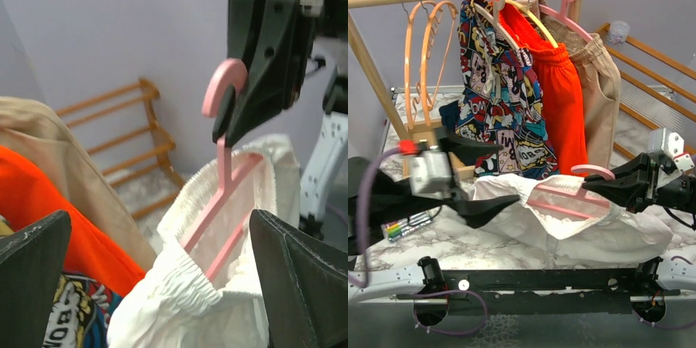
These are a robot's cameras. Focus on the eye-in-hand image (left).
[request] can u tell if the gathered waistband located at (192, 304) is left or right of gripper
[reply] right
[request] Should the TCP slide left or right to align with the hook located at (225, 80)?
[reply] right
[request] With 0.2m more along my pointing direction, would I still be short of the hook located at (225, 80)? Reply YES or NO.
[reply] NO
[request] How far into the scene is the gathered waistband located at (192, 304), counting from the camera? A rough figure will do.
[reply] 0.22m
